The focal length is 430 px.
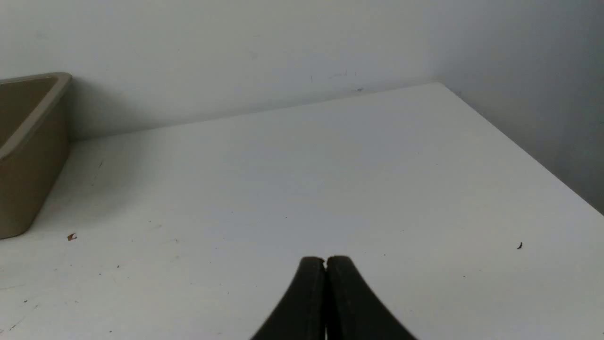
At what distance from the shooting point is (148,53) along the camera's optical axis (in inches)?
21.08

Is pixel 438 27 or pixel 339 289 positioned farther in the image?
pixel 438 27

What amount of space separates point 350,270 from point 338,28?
50.5 cm

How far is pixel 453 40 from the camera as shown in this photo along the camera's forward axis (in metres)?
0.594

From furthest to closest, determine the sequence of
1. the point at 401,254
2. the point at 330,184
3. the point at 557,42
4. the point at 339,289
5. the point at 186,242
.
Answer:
the point at 557,42 → the point at 330,184 → the point at 186,242 → the point at 401,254 → the point at 339,289

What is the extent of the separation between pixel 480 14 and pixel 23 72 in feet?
1.926

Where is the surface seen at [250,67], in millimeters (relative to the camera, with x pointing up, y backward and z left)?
(146, -567, 80)

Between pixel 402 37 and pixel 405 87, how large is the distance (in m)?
0.073

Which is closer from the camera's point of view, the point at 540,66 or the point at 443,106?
the point at 443,106

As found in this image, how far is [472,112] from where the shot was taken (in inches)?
21.13

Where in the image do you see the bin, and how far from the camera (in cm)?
[28, 156], 40.4 cm

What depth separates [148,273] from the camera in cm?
35.2

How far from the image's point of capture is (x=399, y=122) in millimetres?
529

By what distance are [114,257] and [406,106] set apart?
391 millimetres

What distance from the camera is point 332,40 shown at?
0.567m

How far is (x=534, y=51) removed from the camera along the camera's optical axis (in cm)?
62.1

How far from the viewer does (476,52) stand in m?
0.609

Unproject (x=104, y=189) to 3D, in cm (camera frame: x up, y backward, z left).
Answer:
(-1.3, -46.7, 22.4)
